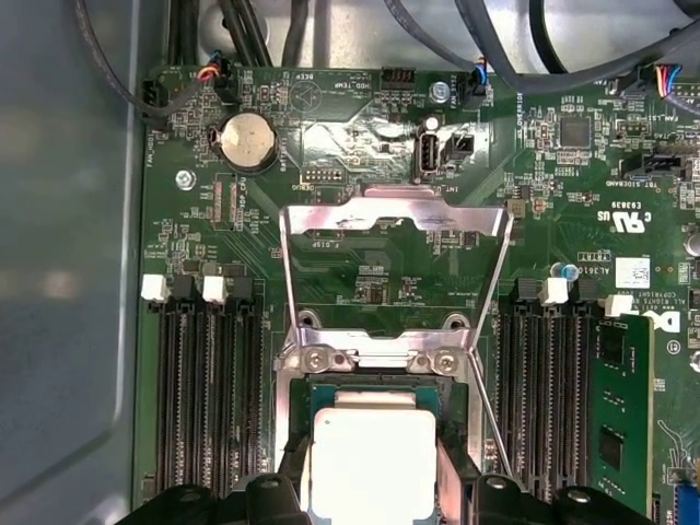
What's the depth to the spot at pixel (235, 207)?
Maybe 6.4 inches.
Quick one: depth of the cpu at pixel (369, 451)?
Somewhere near 5.9 inches.
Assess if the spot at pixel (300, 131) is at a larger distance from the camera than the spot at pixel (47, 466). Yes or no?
Yes.
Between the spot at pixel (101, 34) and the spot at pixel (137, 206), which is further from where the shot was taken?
The spot at pixel (137, 206) is more distant.
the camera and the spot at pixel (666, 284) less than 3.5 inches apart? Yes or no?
No.
